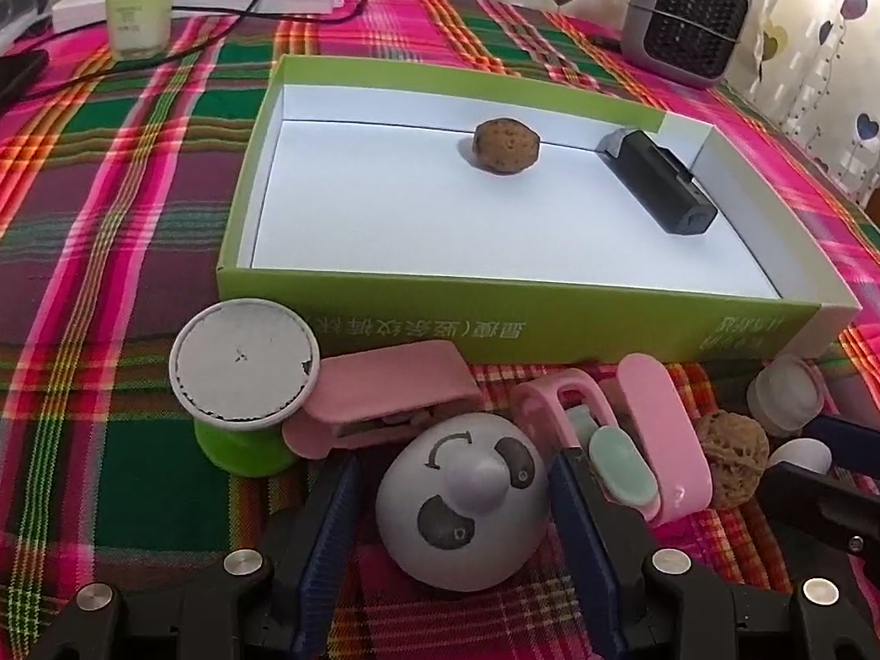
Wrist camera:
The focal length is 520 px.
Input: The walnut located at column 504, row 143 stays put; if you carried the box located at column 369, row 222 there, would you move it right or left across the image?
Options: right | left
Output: right
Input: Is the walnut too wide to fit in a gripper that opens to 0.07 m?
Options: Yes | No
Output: No
